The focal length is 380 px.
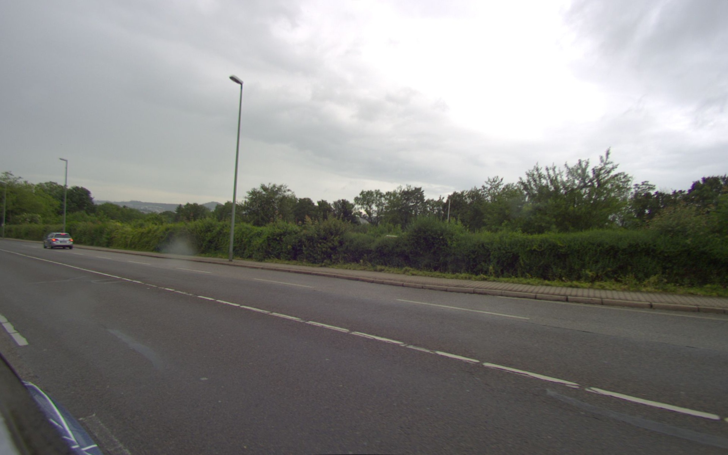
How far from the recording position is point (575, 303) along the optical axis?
9.81 metres

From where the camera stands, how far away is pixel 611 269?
11.8 m

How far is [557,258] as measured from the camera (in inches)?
501

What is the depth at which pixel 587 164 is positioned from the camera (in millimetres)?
15955

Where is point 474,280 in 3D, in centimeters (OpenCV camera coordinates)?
(408, 187, 1330)

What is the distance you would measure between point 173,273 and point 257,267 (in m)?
4.92

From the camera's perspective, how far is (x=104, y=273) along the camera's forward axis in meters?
14.6

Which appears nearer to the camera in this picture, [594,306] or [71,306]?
[71,306]

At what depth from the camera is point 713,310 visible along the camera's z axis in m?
8.58

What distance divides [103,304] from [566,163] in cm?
1780

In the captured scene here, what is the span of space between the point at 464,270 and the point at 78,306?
11826 mm

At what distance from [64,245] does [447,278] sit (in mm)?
38241

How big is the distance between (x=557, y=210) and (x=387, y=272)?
7334mm

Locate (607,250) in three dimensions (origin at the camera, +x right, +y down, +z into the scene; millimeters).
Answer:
(7792, 741, 11812)

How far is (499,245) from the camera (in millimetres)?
13584

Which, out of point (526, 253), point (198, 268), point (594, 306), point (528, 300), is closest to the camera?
point (594, 306)

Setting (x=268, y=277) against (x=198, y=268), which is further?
(x=198, y=268)

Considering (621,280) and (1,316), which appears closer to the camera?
(1,316)

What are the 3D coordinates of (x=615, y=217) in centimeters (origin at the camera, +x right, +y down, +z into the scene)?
(1097, -38, 1613)

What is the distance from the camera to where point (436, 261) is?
1511cm

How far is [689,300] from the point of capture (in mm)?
9543

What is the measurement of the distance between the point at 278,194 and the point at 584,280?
2283 cm

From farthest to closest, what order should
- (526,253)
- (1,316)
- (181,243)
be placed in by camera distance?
(181,243), (526,253), (1,316)
